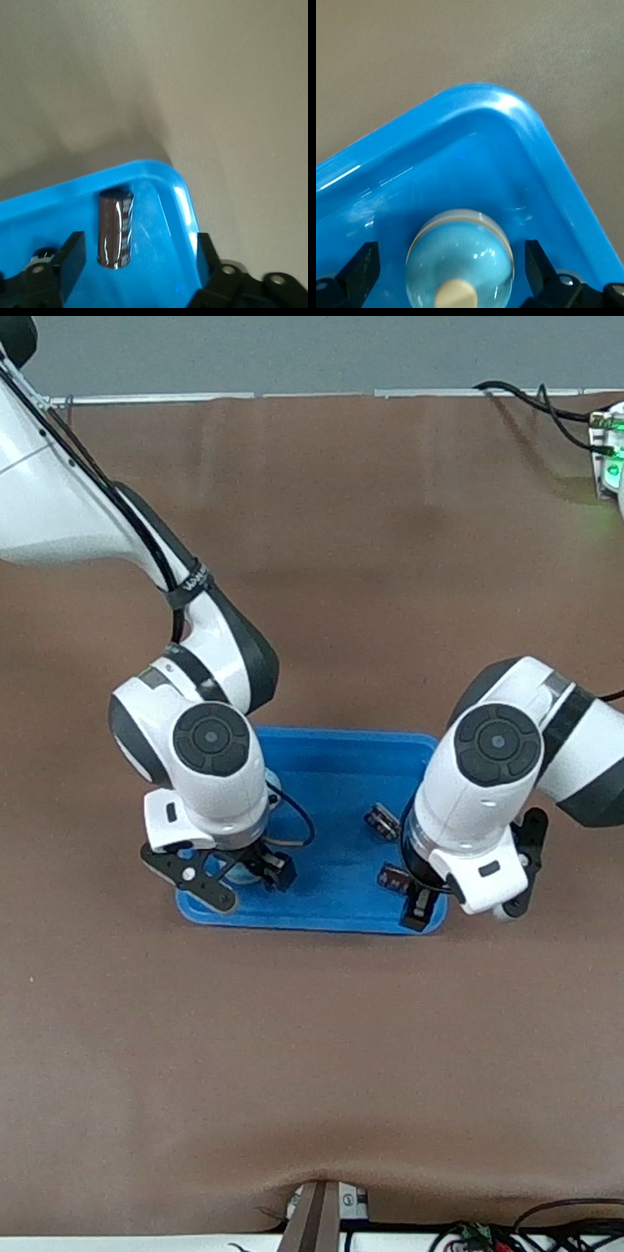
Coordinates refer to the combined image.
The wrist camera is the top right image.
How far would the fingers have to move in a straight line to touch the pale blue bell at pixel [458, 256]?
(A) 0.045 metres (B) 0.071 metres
(A) 0.045 metres
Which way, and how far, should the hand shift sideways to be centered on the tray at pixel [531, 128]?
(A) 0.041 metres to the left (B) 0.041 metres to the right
(B) 0.041 metres to the right
